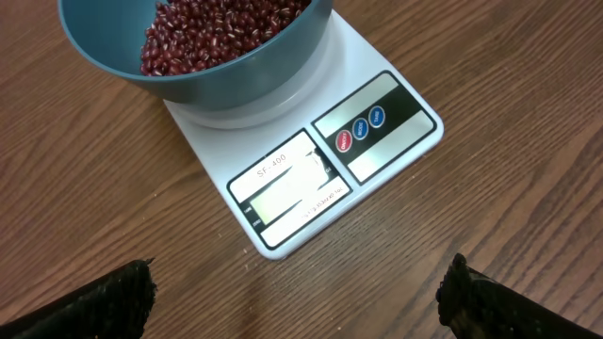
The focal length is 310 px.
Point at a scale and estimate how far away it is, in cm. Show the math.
Pixel: (300, 151)
Edge pixels: (216, 185), (393, 67)
Size in pixels = sqrt((393 - 216)**2 + (185 - 67)**2) = 213 px
Physical size ~ 15.1 cm
Distance = focal length * physical size / size in pixels = 310 * 15.1 / 213 = 22.0 cm
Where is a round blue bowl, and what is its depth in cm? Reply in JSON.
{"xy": [105, 24], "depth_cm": 19.7}
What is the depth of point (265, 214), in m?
0.203
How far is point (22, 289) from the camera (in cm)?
23.2
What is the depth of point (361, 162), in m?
0.205
